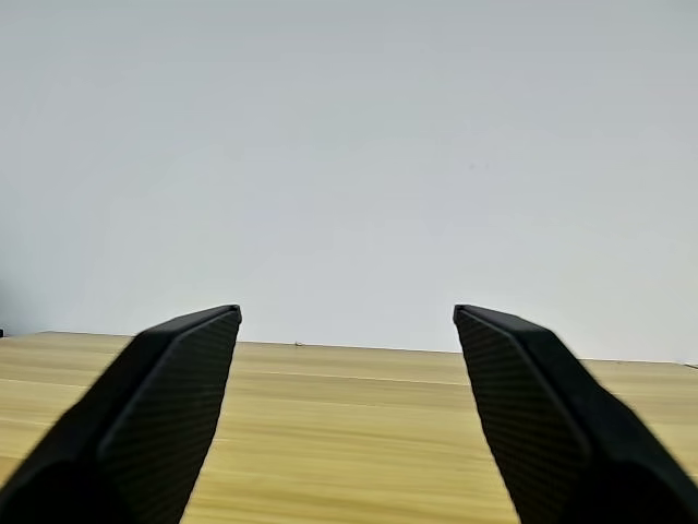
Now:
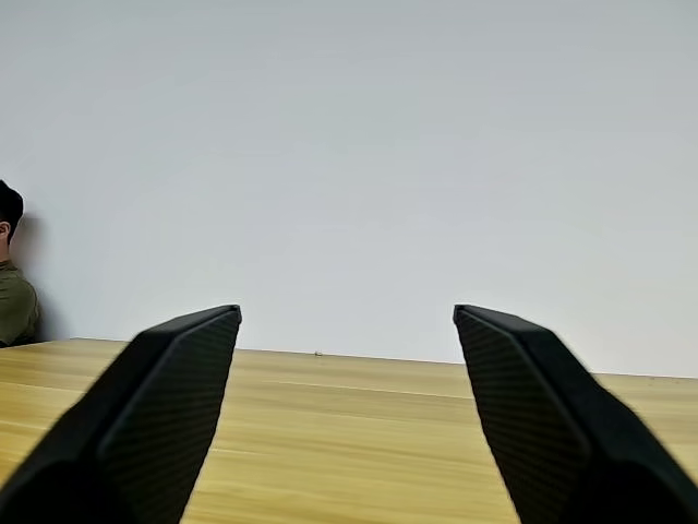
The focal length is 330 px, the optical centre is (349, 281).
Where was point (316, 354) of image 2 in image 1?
[297, 344]
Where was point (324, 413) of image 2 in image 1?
[296, 399]
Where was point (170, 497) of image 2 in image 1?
on the gripper
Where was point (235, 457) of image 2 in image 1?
hidden
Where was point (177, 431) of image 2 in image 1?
on the gripper
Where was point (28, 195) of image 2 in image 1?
out of view
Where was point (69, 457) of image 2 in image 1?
on the gripper
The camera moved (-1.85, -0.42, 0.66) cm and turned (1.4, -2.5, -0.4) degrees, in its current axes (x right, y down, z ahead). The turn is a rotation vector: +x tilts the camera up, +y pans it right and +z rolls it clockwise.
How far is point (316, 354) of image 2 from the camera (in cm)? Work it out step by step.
Match in image 1: (297, 344)
Lens distortion: small
With the camera's turn undone = (297, 344) rotated by (-1.4, 2.5, 0.4) degrees = (311, 352)
Disparity in x = 311 - 316 = -5 px, too small to triangulate
Estimated depth ≈ 75.1 cm
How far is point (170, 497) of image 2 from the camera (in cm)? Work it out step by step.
Match in image 1: it moves with the camera, so can't triangulate
Estimated depth ≈ 6.7 cm
